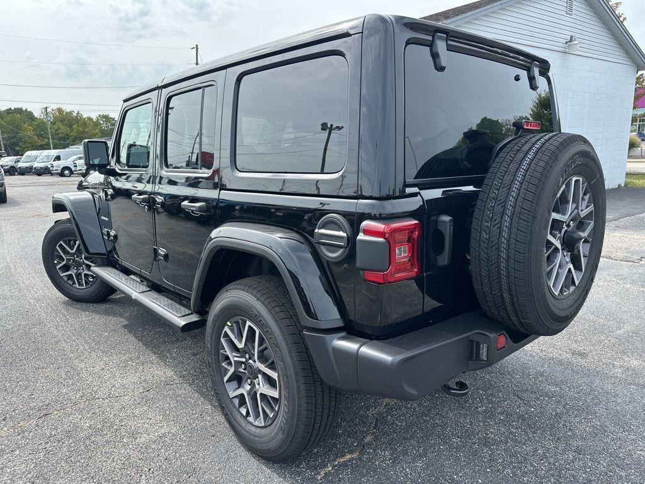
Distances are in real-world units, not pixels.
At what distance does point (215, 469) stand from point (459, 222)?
169 centimetres

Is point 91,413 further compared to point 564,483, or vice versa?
point 91,413

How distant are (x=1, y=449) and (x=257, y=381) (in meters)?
1.42

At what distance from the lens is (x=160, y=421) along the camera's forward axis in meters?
2.67

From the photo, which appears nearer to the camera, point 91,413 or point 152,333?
point 91,413

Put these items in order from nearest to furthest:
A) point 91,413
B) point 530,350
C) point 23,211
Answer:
1. point 91,413
2. point 530,350
3. point 23,211

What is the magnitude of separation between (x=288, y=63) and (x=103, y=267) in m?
2.85

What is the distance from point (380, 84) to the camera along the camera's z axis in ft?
6.15

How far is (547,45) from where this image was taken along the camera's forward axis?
1255 cm

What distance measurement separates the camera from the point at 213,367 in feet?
8.43

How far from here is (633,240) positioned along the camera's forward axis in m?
7.41

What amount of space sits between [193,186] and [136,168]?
1.03 metres

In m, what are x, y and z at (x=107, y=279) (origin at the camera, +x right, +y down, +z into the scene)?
(-1.79, 0.31, 3.82)

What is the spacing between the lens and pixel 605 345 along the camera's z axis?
11.8 feet

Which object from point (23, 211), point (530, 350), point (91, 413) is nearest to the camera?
point (91, 413)

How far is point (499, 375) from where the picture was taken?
3.16 metres

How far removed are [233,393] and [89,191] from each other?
2.88 m

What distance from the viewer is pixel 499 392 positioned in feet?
9.62

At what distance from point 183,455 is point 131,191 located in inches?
80.5

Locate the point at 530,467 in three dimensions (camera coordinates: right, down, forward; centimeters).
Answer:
(101, 110, 224)

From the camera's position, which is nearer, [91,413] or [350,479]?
[350,479]

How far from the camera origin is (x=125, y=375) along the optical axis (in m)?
3.22

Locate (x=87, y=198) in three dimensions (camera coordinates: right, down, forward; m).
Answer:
(-2.18, -0.40, 4.26)
